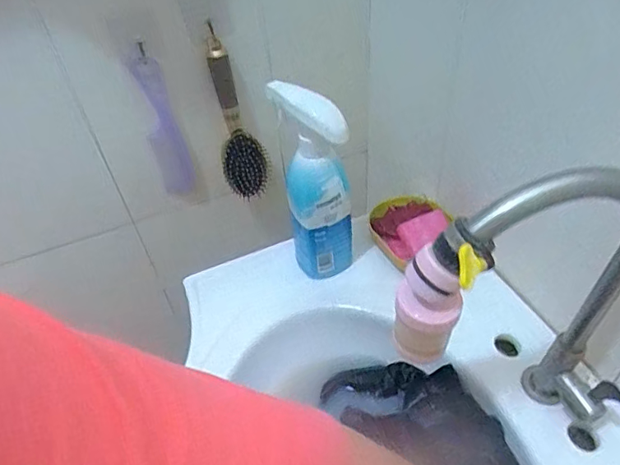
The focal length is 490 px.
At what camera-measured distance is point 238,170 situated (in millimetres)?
697

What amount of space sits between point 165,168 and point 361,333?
14.77 inches

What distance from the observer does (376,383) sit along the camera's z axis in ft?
1.85

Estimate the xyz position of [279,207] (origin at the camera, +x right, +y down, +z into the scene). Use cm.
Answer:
(-5.1, -4.1, 80.7)

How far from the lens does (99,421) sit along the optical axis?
13.9 cm

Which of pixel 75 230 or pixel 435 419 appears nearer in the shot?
pixel 435 419

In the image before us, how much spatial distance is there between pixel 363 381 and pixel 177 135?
1.406 feet

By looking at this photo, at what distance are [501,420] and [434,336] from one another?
219mm

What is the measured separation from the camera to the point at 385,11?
26.26 inches

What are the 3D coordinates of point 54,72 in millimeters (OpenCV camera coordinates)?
(-276, -173, 527)

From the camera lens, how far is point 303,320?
0.58 meters

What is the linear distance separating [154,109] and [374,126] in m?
0.35

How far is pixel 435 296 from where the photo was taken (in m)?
0.32

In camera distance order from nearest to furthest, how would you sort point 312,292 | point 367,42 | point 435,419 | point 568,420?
1. point 568,420
2. point 435,419
3. point 312,292
4. point 367,42

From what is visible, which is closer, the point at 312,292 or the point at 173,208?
the point at 312,292

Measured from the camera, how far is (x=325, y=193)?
51.7 centimetres

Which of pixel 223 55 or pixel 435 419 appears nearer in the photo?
pixel 435 419

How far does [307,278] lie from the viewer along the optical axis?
608 mm

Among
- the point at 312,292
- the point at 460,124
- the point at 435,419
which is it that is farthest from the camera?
the point at 460,124

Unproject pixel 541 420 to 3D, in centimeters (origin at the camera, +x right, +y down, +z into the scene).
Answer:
(22.2, 18.0, 46.8)

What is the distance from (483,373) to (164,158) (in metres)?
0.51

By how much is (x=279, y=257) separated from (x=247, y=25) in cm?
30.2

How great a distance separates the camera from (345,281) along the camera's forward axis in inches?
23.85
